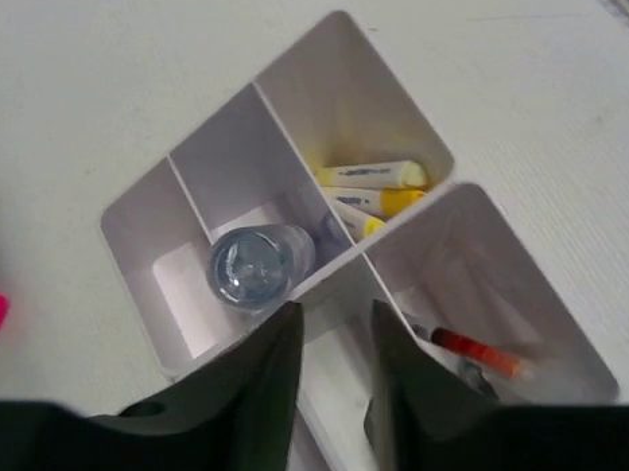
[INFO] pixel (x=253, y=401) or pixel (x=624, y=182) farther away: pixel (x=624, y=182)
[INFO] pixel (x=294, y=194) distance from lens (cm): 31.7
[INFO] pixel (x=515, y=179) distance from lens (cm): 34.0
